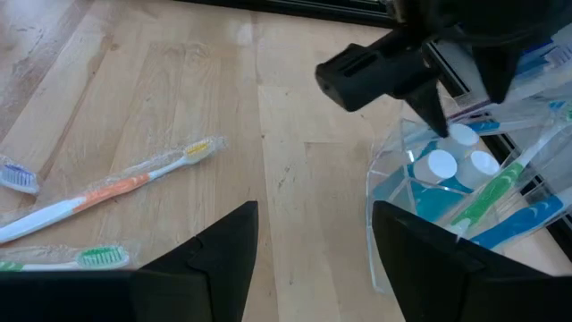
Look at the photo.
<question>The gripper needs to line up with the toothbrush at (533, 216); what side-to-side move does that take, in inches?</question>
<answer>Right 5.0 in.</answer>
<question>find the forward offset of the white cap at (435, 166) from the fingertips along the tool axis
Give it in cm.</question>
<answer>About 10.1 cm.</answer>
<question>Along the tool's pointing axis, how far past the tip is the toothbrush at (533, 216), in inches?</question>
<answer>About 1.7 in.</answer>
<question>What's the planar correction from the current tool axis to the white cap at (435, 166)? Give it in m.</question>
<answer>Right 0.098 m, then down 0.022 m.</answer>
